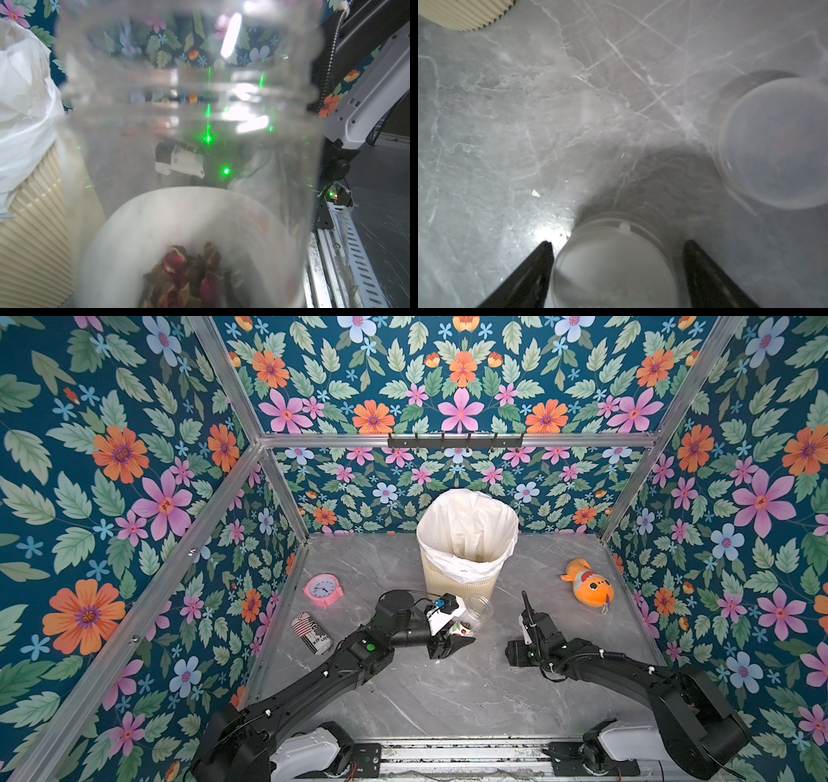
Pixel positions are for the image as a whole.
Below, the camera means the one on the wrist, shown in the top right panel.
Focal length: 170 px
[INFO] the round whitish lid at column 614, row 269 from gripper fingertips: 21 mm
